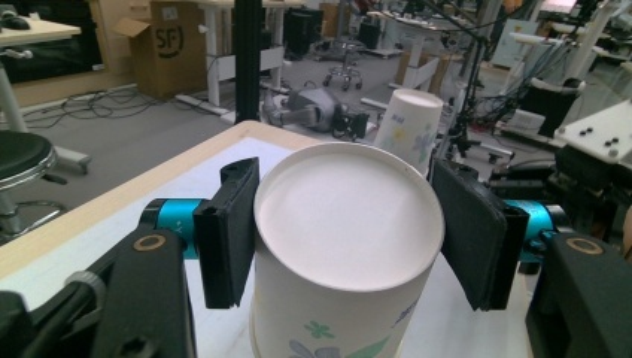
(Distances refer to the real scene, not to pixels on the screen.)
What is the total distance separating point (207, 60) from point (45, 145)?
1.380 metres

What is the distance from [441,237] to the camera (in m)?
0.087

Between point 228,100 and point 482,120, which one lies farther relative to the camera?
point 482,120

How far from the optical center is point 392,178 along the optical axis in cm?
10.2

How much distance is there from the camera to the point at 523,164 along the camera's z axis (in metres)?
0.337

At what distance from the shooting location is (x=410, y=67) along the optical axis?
2.574 meters

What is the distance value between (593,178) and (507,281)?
27.3cm

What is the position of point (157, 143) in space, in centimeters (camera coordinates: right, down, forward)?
(-91.0, -20.1, 184.7)

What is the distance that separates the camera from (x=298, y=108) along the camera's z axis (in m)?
2.125

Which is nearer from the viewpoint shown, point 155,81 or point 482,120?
point 155,81

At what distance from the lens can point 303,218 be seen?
0.297 ft

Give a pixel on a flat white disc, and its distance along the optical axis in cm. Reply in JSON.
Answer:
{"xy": [348, 217], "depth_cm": 9.2}

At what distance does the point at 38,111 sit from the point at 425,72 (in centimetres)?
283.8

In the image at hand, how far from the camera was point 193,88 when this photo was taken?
8.307ft

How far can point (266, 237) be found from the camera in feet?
0.279

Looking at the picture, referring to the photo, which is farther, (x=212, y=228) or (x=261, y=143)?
(x=261, y=143)

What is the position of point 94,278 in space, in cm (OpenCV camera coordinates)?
(-4.6, 2.1, 6.6)

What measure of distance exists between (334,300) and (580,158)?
30.5cm
